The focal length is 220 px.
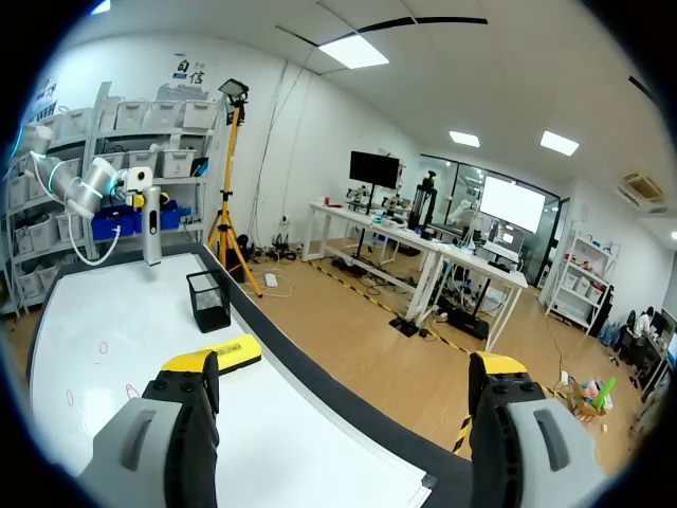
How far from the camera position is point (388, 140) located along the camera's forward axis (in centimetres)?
418.7

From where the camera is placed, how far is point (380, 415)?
0.285 meters

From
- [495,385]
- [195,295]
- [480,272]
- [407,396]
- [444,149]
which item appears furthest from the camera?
[444,149]

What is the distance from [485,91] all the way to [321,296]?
10.606ft

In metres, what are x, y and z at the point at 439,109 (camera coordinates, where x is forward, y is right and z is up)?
(2.884, 1.608, 2.512)

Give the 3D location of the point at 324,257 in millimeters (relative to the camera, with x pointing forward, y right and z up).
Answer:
(3055, -270, 17)

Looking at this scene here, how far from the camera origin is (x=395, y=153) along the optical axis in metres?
4.489

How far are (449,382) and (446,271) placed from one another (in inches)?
54.96

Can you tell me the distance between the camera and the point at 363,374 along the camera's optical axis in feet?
4.214

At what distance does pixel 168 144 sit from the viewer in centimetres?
115.9

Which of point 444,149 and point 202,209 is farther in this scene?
point 444,149

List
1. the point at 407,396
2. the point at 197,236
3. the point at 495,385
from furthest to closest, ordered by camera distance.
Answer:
the point at 197,236, the point at 407,396, the point at 495,385

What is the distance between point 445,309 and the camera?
2.199 metres

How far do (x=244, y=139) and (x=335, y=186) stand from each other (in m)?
1.742

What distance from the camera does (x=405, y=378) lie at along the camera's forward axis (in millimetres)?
1286

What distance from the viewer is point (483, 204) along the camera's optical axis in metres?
1.732

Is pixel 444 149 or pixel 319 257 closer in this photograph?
pixel 319 257

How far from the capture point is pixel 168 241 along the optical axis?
165.9cm

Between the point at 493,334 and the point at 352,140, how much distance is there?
355.0 centimetres

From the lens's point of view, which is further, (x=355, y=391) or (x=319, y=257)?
(x=319, y=257)

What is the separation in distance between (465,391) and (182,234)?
273.4 centimetres

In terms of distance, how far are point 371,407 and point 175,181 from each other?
192.9 centimetres

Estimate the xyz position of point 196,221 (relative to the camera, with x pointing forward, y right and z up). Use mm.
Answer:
(1755, -1394, 351)
